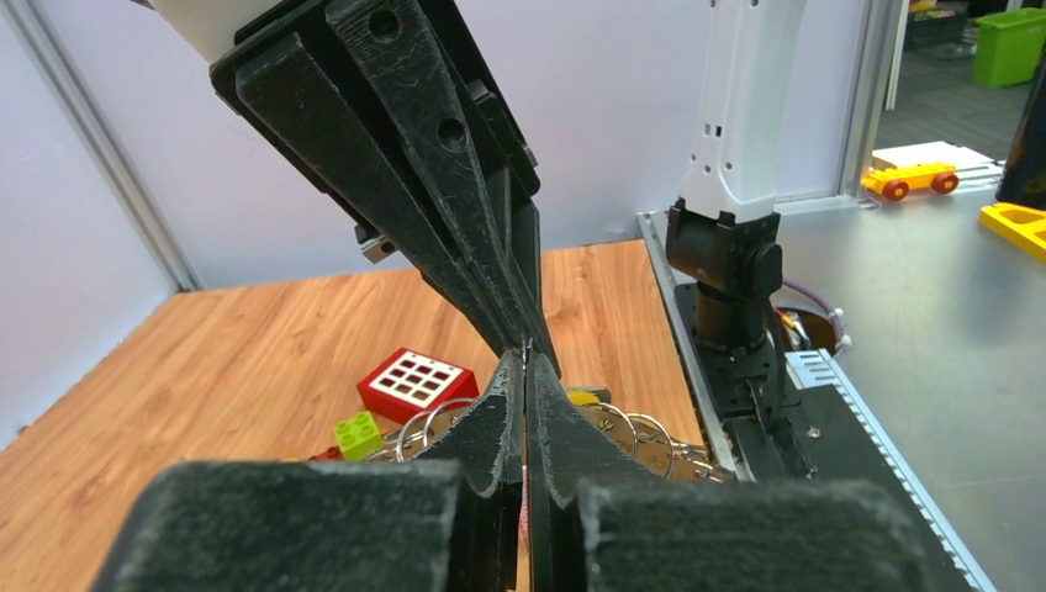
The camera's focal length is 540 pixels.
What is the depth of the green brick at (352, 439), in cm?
41.1
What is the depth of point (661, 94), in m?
0.699
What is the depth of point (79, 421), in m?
0.577
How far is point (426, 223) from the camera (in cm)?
15.8
